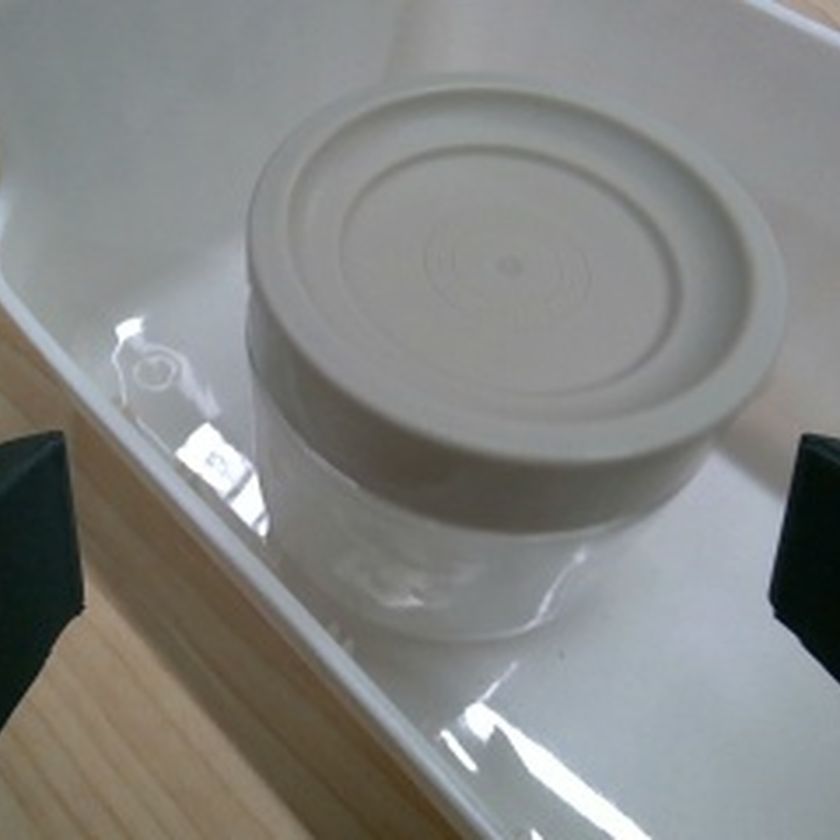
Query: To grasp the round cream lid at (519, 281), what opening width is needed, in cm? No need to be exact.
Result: I'd estimate 7 cm.
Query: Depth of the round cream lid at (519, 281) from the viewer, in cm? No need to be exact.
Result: Looks like 11 cm.
